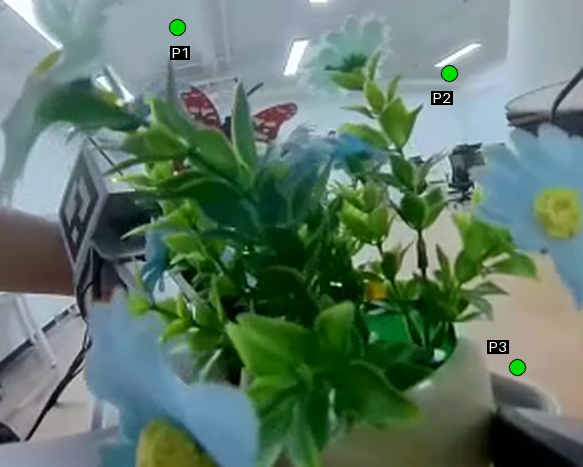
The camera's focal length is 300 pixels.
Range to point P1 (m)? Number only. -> 3.62
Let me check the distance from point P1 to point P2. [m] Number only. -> 4.29
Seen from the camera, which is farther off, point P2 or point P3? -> point P2
